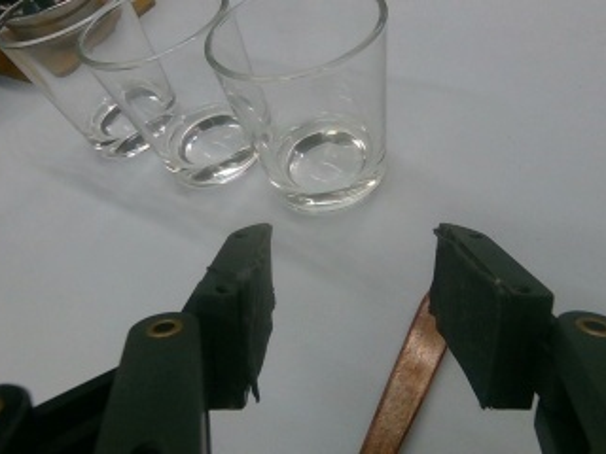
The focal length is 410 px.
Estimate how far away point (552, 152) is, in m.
0.21
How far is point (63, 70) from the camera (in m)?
0.21
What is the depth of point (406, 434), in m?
0.14
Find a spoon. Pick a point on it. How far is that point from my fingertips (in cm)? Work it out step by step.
Where the fingertips would meet: at (348, 252), depth ≈ 11.2 cm
Spoon: at (408, 373), depth ≈ 15.3 cm
Ahead = object depth − fingertip depth = 15.3 − 11.2 = 4.1 cm
Right of the fingertips ≈ 2.5 cm
Down from the fingertips ≈ 4.8 cm
Straight-line distance = √(ahead² + right² + down²) = √(4.1² + 2.5² + 4.8²) = 6.8 cm
